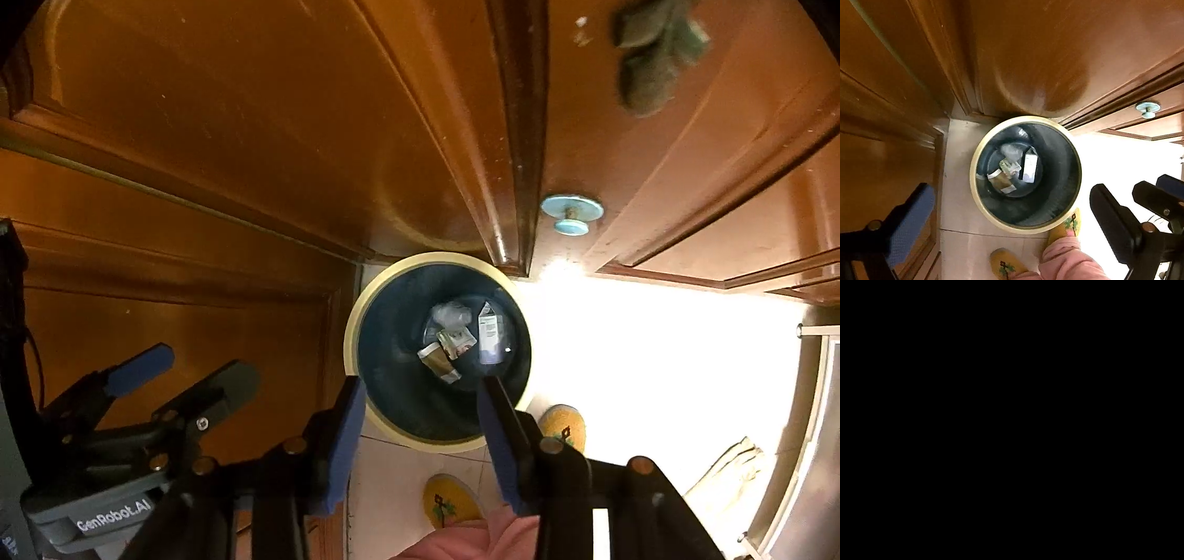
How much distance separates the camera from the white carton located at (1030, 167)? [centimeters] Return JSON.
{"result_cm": 53.5}
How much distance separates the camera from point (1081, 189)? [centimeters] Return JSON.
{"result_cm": 37.1}
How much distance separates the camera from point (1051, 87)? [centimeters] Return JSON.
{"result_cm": 24.6}
